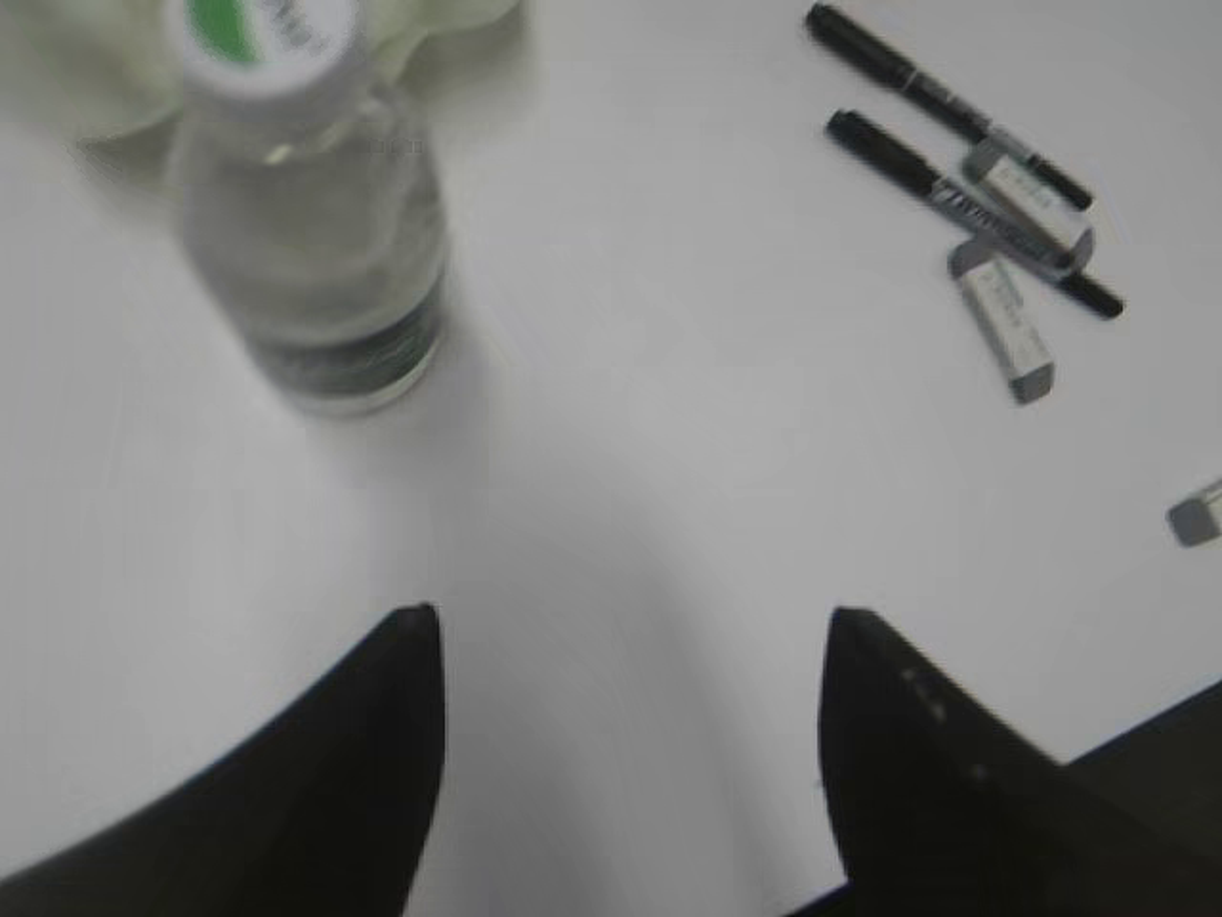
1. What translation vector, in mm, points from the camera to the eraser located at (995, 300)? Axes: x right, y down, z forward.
145, -47, 356
